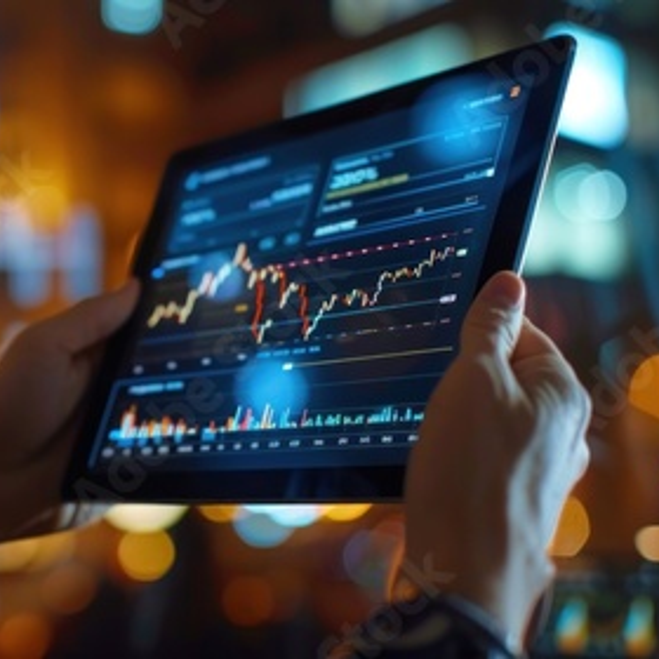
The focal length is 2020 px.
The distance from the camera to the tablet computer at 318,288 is 84.3 cm.
